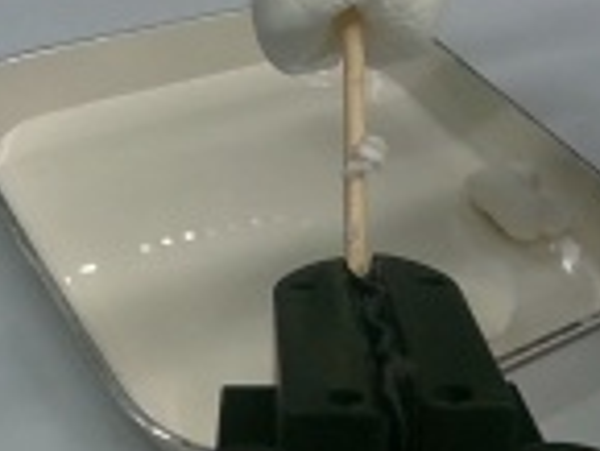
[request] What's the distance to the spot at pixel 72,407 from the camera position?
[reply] 195 millimeters
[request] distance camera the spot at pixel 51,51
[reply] 262 millimeters
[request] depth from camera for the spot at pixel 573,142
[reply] 297 millimeters
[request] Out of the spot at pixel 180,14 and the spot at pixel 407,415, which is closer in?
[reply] The spot at pixel 407,415
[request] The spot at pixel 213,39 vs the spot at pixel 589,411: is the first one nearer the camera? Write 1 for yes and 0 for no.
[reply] 0
